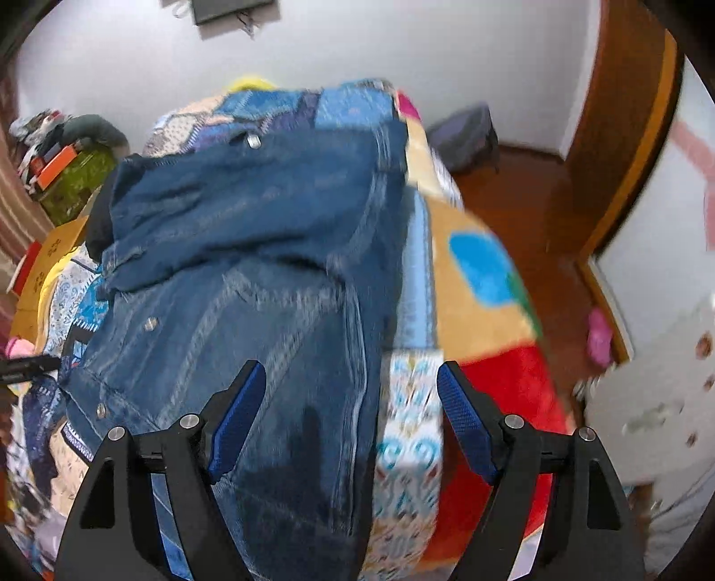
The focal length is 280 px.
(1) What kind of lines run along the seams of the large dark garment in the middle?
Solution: Rows of lighter stitching run along its seams.
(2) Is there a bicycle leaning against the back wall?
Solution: No, there is no bicycle against the back wall.
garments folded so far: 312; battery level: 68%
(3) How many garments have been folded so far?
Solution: 312 garments
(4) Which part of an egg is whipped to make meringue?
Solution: The egg white
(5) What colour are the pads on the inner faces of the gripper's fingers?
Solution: The pads are blue.
(6) Quick one: depth of the spot at (x=483, y=304) (cm)? A rough figure will do.
Solution: Depth: 23 cm.
